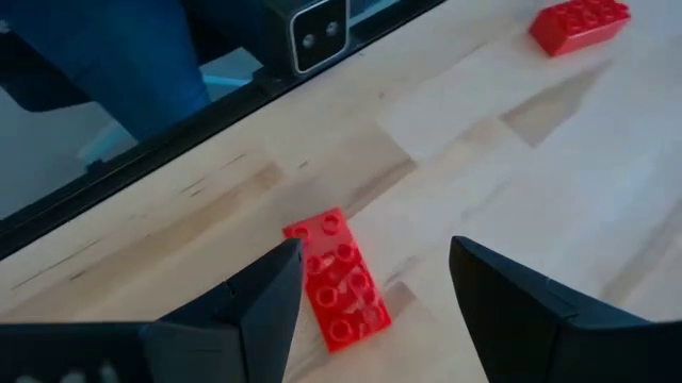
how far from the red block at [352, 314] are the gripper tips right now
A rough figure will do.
Approximately 7 cm.

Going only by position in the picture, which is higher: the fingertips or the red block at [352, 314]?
The fingertips.

